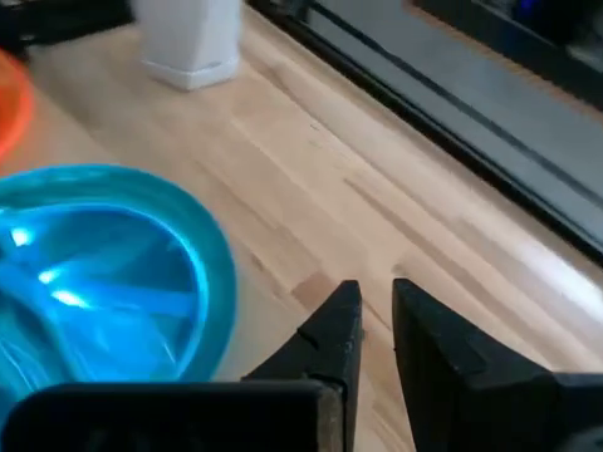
the blue plate at 67,301 forward offset from the fingertips along the gripper's pointing direction = 6.8 cm.
finger alignment to the blue plate at 67,301 = 13.7 cm to the left / 4.3 cm down.
